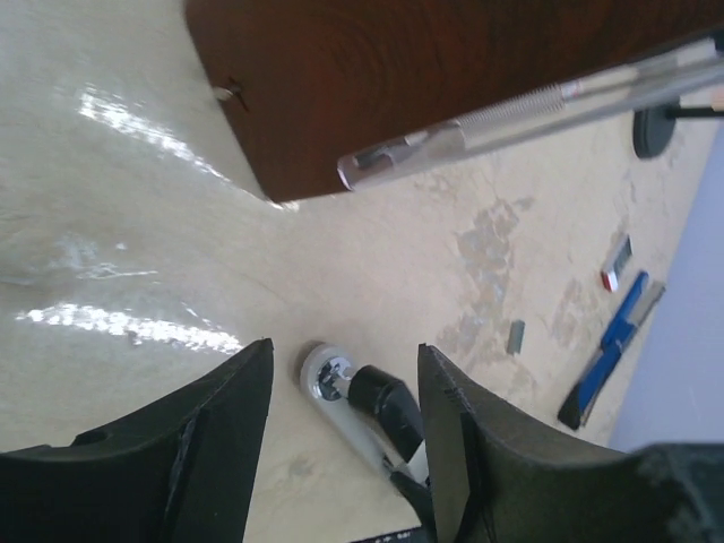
1. What depth does the camera see pixel (448, 128) at? Give it in millimeters.
140 millimeters.
2. How far are pixel (293, 80) and pixel (647, 118) from each other? Give it in millimeters.
527 millimeters.
3. which is deeper pixel (303, 18) or pixel (647, 118)
Pixel (647, 118).
4. the depth at pixel (361, 342)? Give it in millimeters.
317 millimeters.
5. Please report the distance between the lens and pixel (114, 117). Give it in millimeters.
187 millimeters.
